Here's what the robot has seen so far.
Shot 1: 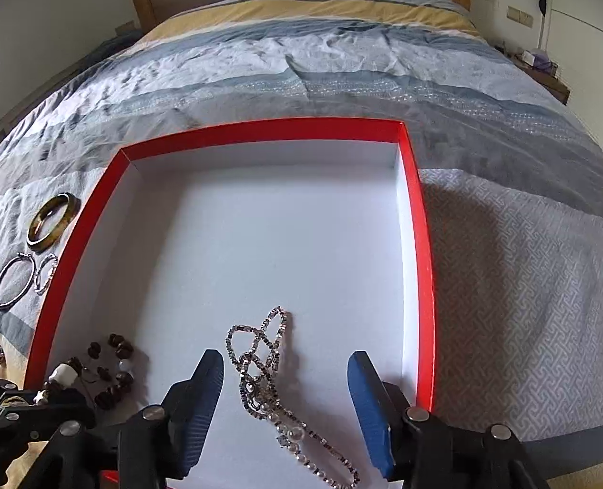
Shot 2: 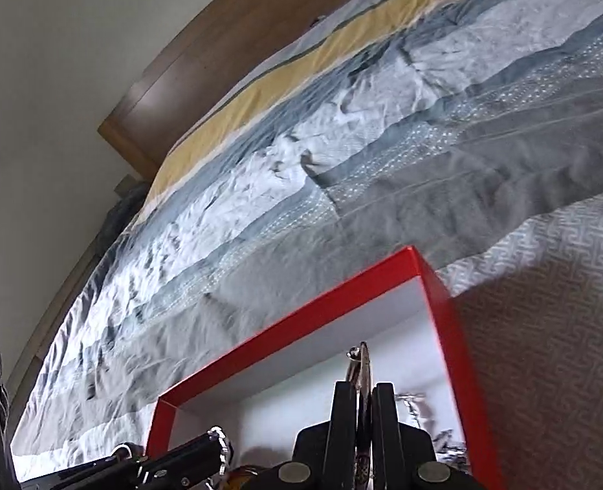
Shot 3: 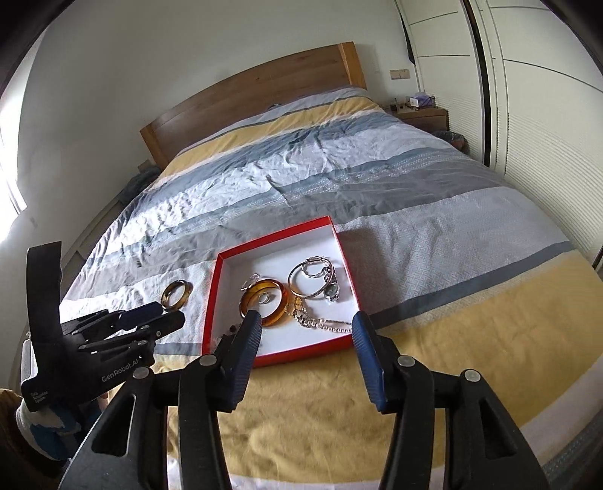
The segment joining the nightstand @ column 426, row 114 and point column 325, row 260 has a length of 61.1 inches.
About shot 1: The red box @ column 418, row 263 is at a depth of 5.0 inches.
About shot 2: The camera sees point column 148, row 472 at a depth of 6.8 inches.
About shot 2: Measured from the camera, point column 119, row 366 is 19.5 inches away.
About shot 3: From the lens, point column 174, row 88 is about 49.6 inches away.
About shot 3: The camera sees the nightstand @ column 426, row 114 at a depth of 48.3 inches.
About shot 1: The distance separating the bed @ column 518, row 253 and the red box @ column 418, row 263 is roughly 3.5 inches.
